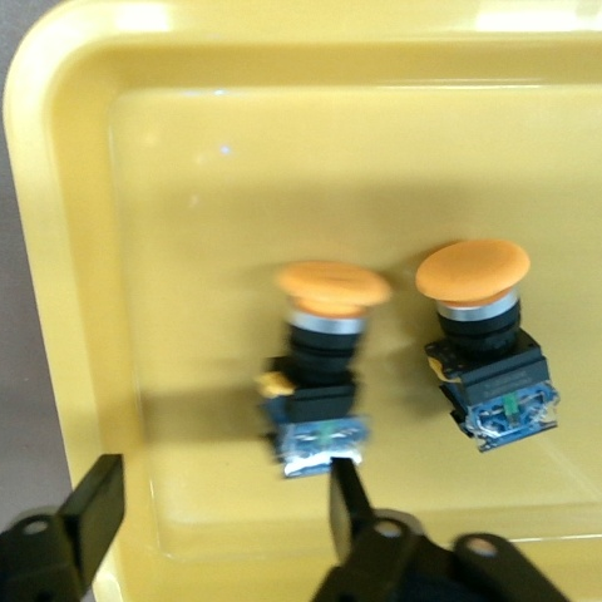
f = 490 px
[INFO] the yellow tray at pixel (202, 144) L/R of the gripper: Left.
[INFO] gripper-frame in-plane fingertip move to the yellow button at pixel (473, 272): Right: 8.8 centimetres; up: 6.9 centimetres.
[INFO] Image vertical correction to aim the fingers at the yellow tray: Up.
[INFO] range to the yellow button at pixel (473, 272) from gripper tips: 11.4 centimetres.
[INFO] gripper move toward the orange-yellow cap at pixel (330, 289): Right: 3.7 centimetres; up: 6.2 centimetres; forward: 2.9 centimetres.
